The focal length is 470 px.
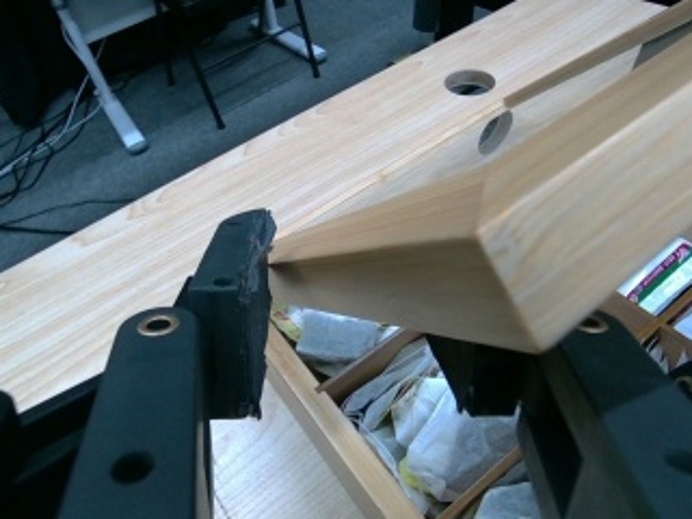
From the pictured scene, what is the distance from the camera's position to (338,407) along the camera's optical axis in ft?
0.696

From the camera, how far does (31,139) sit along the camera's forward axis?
5.694ft

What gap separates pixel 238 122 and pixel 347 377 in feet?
5.238

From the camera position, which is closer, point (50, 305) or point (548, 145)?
point (548, 145)

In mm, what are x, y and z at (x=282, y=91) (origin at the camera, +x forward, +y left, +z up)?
(1763, 244, 634)

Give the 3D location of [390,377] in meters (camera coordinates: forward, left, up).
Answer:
(0.216, -0.020, -0.054)

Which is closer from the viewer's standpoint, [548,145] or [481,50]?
[548,145]

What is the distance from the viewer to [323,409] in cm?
20.2

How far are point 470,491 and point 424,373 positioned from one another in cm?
5.2

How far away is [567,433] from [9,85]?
2.201 metres

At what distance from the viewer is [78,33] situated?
157.6 centimetres

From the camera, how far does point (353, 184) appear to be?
15.92 inches

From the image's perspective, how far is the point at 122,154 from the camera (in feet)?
5.324

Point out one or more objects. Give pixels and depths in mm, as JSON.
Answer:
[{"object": "lid", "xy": [550, 195], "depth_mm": 54}]

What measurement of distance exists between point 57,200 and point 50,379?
1.435 m

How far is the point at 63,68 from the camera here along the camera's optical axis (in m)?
1.829

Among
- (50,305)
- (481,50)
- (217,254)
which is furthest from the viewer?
(481,50)

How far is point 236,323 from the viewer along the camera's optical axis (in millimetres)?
81
